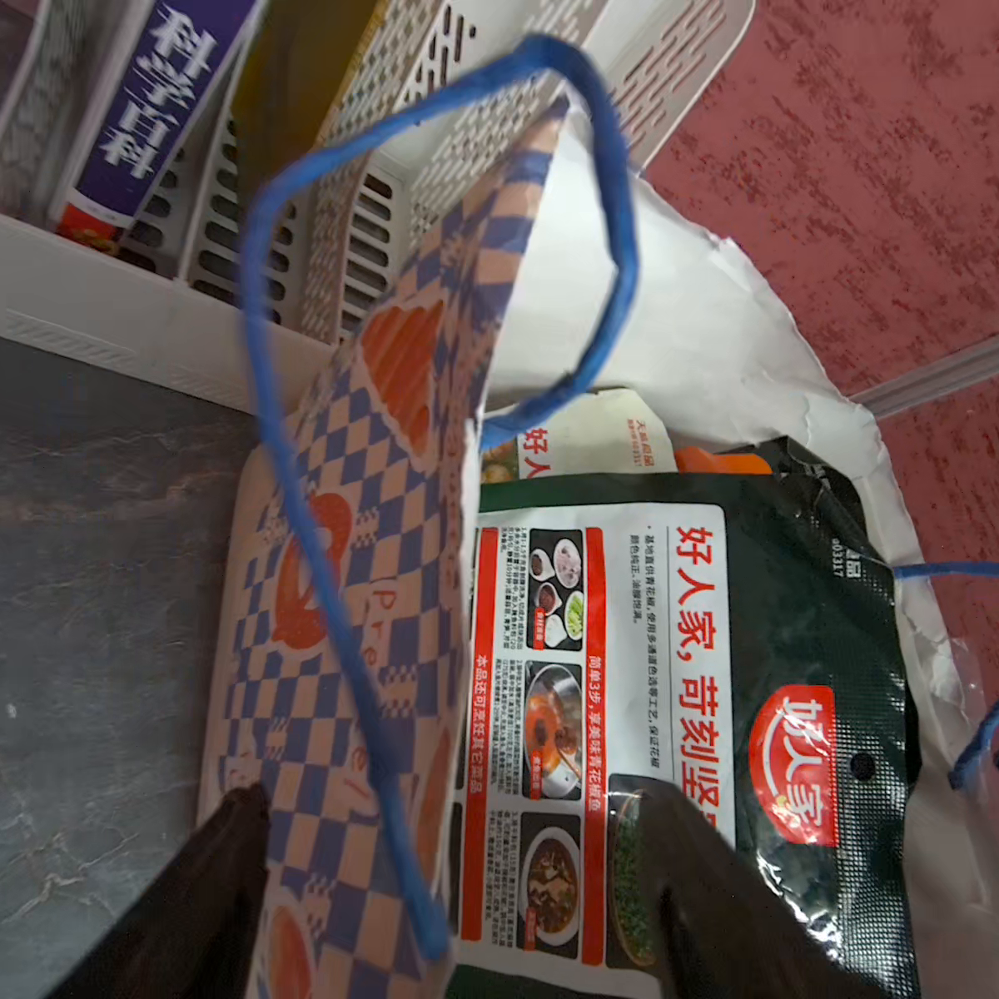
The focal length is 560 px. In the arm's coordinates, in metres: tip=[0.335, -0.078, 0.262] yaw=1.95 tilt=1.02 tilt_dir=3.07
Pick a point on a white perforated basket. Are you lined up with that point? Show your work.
White perforated basket: pixel (140, 314)
Where the gripper would land if it went straight down: (282, 788)
Offset right in the image ≈ -0.060 m
Offset up in the image ≈ 0.196 m
Image right, in the arm's axes = (cos(yaw), sin(yaw)) = (cos(1.95), sin(1.95)) = (-0.370, 0.929)
Image up, in the arm's axes = (-sin(yaw), cos(yaw)) = (-0.929, -0.370)
Move = offset right × image right + offset up × image up = -0.060 × (-0.370, 0.929) + 0.196 × (-0.929, -0.370) = (-0.160, -0.128) m
New position = tip + move = (0.335, -0.078) + (-0.160, -0.128) = (0.175, -0.206) m
Distance to move = √((-0.160)² + (-0.128)²) = 0.205 m
Lined up (within 0.02 m)? 0.205 ≥ 0.02, so no
